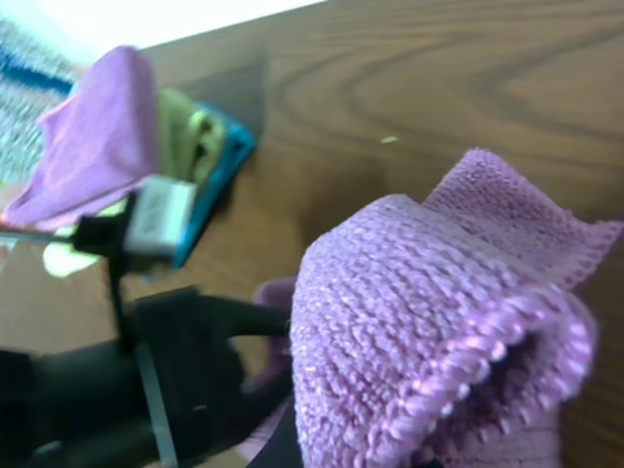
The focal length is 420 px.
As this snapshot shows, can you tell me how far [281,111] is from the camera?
36.7 centimetres

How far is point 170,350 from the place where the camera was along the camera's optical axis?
0.538ft

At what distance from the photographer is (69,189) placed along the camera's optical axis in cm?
33.9

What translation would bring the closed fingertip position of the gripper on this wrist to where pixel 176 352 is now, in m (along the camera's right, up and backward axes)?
(-0.058, -0.011, -0.070)

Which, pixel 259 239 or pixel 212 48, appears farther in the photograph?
pixel 212 48

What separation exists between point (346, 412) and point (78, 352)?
0.154 metres

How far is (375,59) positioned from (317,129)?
0.067 meters

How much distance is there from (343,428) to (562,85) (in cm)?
22.1

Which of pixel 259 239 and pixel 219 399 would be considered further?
pixel 259 239

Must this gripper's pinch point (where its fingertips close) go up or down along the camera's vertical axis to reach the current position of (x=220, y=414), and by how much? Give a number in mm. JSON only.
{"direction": "down", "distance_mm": 40}

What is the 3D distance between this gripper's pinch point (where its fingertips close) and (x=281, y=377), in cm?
12.1

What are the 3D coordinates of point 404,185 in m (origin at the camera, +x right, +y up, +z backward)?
(0.057, 0.030, -0.254)

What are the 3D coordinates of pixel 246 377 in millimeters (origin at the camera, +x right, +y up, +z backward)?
(-30, -66, -195)

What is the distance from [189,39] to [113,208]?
0.329 m

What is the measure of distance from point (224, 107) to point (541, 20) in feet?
0.978

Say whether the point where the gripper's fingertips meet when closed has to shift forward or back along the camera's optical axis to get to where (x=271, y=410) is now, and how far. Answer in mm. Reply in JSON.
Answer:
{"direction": "forward", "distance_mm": 101}

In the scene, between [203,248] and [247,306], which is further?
[203,248]

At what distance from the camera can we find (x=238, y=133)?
36.2cm

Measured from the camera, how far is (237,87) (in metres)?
0.430

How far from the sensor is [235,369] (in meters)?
0.192

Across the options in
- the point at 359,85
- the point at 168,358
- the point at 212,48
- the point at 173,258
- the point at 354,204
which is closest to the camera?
the point at 168,358

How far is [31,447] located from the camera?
151 mm

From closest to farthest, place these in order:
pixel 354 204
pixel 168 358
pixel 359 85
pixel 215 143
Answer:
pixel 168 358 → pixel 354 204 → pixel 359 85 → pixel 215 143

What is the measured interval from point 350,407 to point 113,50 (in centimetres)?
37.8

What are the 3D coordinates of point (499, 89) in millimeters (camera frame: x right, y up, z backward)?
(108, 83, -235)

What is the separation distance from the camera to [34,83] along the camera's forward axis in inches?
34.02

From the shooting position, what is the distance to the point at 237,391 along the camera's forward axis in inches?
7.39
